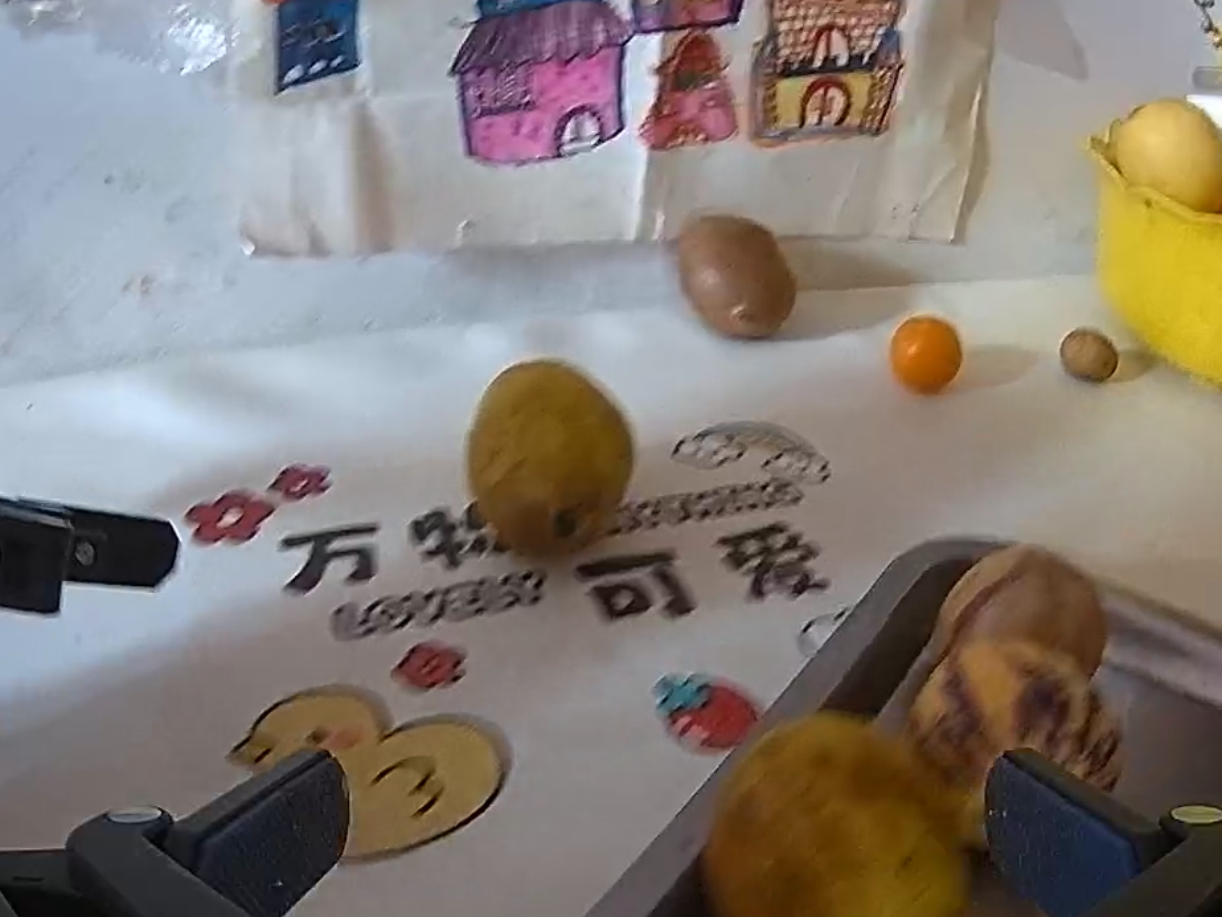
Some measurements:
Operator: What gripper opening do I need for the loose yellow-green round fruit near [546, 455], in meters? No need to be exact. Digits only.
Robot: 0.05
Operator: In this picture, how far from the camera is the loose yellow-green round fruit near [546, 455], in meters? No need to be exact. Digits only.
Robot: 0.29
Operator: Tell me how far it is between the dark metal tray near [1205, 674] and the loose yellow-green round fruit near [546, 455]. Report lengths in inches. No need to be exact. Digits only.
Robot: 9
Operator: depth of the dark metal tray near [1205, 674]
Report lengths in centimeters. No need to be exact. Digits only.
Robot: 28
